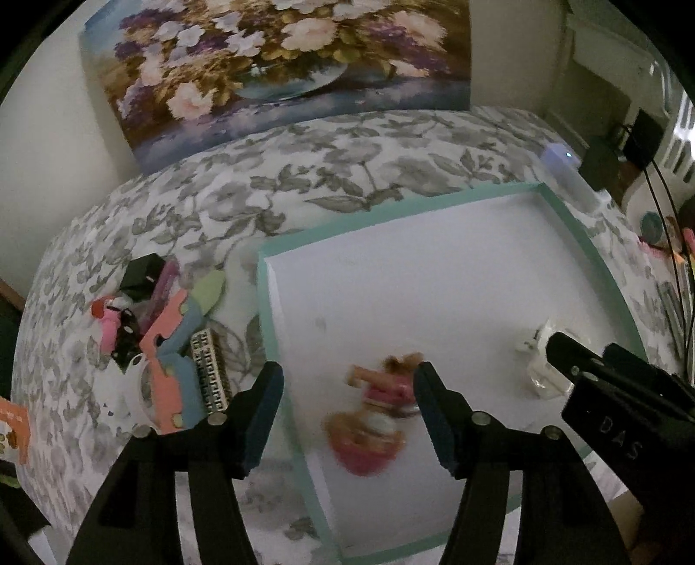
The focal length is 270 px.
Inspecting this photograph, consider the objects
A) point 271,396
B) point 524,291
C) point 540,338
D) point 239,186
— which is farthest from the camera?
point 239,186

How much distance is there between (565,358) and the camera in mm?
103

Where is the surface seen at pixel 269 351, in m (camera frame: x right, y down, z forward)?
(-0.048, 0.033, 0.161)

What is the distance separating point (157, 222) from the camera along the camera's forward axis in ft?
0.922

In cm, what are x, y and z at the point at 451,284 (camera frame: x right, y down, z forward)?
(8.1, -1.1, 19.4)

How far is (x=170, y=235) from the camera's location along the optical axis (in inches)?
10.31

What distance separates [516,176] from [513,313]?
0.620 feet

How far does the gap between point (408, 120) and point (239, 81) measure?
25.6cm

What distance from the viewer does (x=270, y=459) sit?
0.510 feet

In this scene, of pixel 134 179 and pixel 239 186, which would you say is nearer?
pixel 239 186

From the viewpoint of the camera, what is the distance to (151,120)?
0.275 m

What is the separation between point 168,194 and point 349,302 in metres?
0.326

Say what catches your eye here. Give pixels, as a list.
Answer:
- tray (577, 234)

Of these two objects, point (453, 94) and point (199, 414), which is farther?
point (453, 94)

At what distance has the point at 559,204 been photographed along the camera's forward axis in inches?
7.61

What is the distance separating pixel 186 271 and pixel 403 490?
0.267 meters

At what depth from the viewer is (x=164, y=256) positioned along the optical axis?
248mm

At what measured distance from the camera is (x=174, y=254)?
0.809 feet
